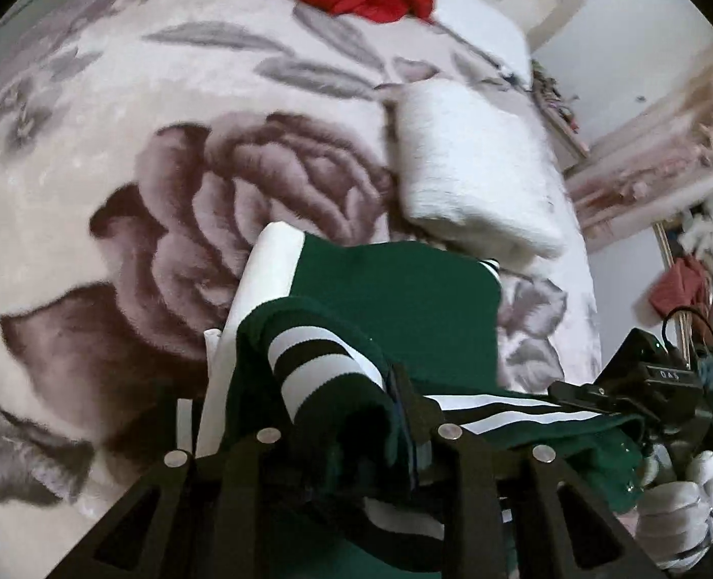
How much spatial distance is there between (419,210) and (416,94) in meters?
0.18

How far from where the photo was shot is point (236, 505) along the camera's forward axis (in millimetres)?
51

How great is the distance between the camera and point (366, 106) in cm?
38.3

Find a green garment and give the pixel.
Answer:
[403, 314]

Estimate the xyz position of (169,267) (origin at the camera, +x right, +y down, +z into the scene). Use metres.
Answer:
(-0.141, -0.017, 0.204)

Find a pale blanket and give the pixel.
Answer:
(97,160)

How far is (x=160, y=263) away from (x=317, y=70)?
0.34 metres

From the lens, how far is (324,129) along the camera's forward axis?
0.33 metres

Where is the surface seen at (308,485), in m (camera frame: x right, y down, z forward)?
(-0.012, 0.051, 0.069)

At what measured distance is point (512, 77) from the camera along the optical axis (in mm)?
771

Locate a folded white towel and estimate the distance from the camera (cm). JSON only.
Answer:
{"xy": [473, 190], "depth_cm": 29.4}

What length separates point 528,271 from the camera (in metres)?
0.45

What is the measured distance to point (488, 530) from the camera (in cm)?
4.3

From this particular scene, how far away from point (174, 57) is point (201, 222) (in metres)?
0.25

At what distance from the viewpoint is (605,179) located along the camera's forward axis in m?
1.11

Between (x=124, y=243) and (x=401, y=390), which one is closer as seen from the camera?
(x=401, y=390)

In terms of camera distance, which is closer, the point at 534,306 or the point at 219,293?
the point at 219,293

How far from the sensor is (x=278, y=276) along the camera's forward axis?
215 millimetres

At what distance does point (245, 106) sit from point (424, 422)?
338 millimetres

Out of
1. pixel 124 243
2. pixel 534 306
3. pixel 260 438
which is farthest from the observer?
pixel 534 306
